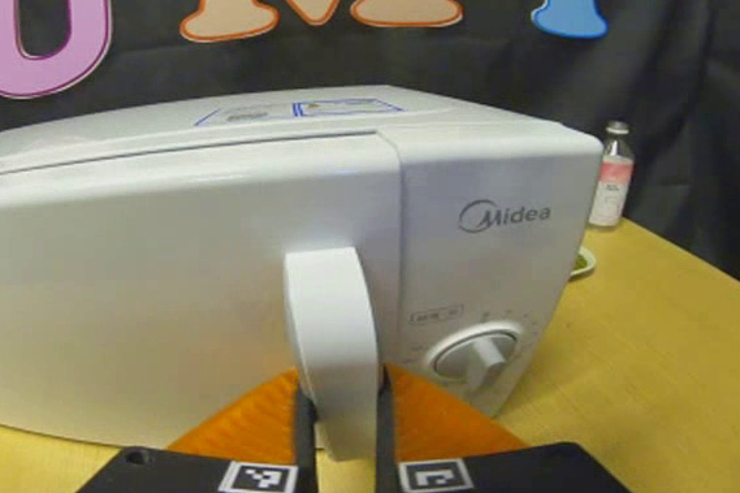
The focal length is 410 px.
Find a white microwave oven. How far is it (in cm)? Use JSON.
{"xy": [137, 286], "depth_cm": 12.1}
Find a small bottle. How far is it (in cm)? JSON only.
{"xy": [613, 178], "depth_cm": 46.9}
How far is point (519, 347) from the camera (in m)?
0.164
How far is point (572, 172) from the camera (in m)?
0.127
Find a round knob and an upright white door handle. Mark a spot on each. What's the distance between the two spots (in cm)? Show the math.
Round knob: at (477, 357), depth ≈ 14.7 cm
Upright white door handle: at (330, 324), depth ≈ 10.5 cm
Gap across the image ≈ 6.3 cm
Depth gap = 14.7 - 10.5 = 4.2 cm
Distance = sqrt(gap across the image^2 + depth gap^2) = sqrt(6.3^2 + 4.2^2) = 7.6 cm
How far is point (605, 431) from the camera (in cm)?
20.2
